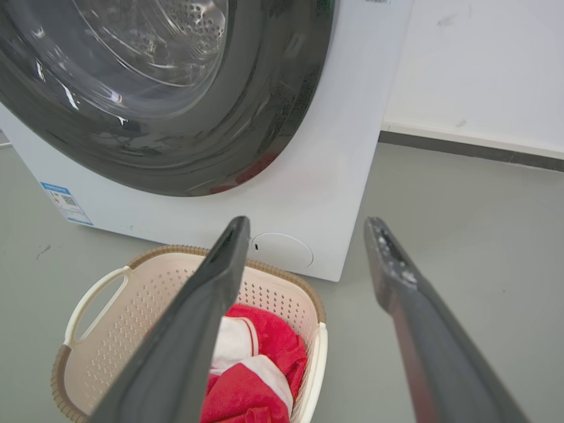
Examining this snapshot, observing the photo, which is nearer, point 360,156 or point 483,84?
point 360,156

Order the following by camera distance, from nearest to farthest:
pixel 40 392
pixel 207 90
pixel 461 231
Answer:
1. pixel 207 90
2. pixel 40 392
3. pixel 461 231

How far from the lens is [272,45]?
246 millimetres

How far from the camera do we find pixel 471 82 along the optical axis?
0.783 metres

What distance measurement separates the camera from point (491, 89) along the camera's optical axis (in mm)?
778

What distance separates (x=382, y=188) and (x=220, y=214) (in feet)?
1.673

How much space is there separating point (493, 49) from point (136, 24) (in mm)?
858

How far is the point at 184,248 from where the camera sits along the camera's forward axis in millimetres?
463

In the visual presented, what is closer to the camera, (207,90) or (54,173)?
(207,90)

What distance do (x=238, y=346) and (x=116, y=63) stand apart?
0.453 metres

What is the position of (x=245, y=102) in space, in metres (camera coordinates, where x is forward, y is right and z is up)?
(0.294, -0.037, 0.111)

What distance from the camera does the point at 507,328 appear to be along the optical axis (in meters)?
0.517

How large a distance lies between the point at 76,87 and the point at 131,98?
0.077m

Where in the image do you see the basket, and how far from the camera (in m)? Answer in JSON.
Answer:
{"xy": [162, 287], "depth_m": 0.499}

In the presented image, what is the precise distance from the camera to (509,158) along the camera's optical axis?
2.911 feet

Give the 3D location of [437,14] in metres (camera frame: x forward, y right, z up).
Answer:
(0.706, 0.410, 0.519)

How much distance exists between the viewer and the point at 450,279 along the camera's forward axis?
0.601 m

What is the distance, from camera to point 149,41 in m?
0.381
